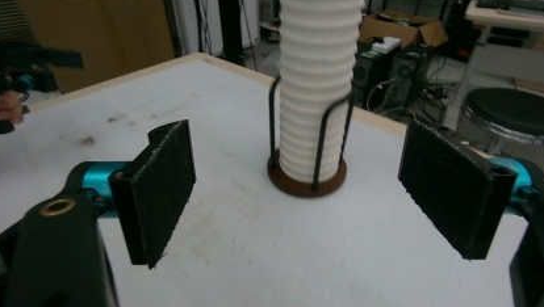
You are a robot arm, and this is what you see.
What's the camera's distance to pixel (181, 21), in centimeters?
192.9 cm
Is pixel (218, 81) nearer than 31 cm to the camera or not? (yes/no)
no
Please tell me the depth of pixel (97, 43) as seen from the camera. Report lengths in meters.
1.700 m
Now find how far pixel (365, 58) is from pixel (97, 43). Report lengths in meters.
1.563 m
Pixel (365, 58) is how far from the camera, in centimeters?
152.7 cm
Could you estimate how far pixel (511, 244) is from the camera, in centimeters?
29.6 cm
